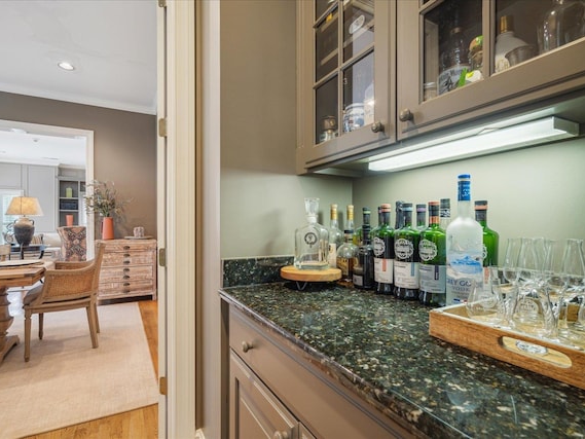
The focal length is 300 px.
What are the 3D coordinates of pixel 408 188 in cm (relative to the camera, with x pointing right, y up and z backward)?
(49, 13, -130)

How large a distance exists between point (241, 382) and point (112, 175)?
14.1 feet

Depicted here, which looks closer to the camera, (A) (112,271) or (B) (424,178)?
(B) (424,178)

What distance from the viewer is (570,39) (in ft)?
2.09

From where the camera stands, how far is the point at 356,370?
21.1 inches

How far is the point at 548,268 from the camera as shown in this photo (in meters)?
0.81

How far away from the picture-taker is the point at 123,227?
14.2 ft

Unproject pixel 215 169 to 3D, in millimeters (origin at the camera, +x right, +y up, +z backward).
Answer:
(-322, 209, -1235)

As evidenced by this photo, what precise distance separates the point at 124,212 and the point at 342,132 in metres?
4.19

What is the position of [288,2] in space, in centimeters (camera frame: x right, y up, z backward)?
(-2, 98, -136)

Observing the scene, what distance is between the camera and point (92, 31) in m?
2.73

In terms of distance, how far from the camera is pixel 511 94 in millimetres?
698

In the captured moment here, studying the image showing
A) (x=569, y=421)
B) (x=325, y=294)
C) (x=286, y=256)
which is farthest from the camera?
(x=286, y=256)

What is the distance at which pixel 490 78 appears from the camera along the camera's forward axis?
28.7 inches

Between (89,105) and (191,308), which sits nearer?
(191,308)

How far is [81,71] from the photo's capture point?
342 cm

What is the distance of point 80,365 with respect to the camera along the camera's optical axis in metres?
2.26

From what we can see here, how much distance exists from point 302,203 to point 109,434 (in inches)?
63.4

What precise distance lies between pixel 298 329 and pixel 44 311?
2.58 metres

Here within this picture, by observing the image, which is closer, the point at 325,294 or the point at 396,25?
the point at 396,25

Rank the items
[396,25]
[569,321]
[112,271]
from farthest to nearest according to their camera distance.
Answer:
1. [112,271]
2. [396,25]
3. [569,321]

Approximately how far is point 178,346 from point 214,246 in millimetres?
546

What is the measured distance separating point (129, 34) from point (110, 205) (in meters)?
2.27
